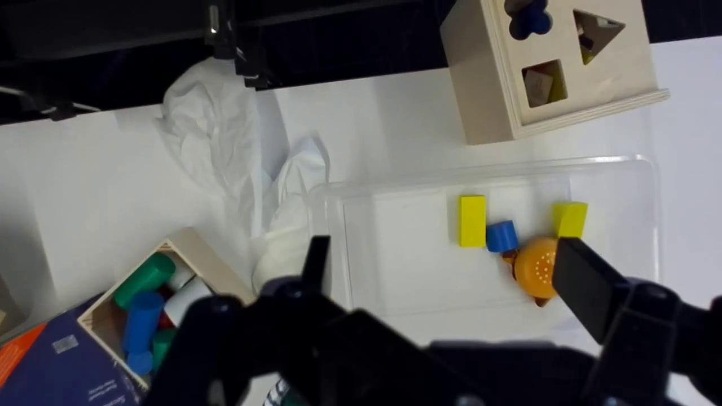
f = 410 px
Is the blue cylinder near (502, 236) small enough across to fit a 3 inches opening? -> Yes.
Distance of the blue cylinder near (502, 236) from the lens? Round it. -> About 47 centimetres.
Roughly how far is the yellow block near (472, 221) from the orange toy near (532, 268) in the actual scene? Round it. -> About 8 centimetres.
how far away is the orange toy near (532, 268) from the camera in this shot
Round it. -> About 47 centimetres.
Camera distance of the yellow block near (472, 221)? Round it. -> About 48 centimetres.
